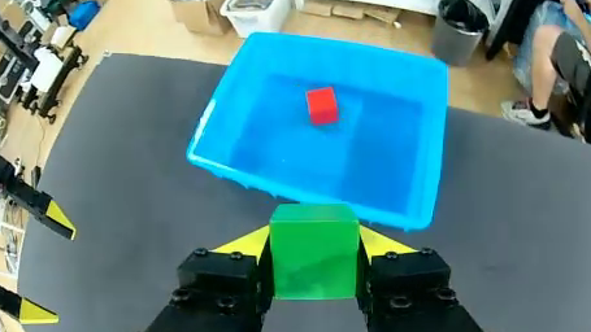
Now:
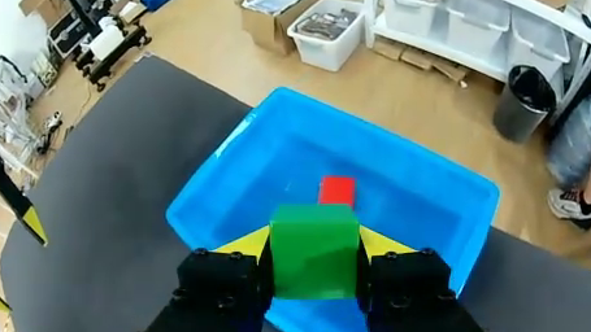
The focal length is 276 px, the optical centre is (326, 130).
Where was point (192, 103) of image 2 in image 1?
[169, 78]
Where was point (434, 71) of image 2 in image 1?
[367, 19]
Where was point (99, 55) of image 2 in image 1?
[42, 87]
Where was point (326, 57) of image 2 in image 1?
[262, 27]
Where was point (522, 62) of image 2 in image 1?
out of view
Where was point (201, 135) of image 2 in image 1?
[187, 100]
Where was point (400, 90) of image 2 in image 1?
hidden
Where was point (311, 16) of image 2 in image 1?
out of view
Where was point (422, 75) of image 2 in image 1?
[356, 25]
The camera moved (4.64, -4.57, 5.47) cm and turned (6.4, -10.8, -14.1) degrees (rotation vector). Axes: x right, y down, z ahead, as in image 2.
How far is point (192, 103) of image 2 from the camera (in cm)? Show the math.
Same point in image 1: (169, 78)
Lens distortion: too large to triangulate
Depth by eye: about 37.0 cm
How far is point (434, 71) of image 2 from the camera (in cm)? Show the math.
Same point in image 1: (367, 19)
Lens distortion: too large to triangulate
Depth by eye: about 131.8 cm
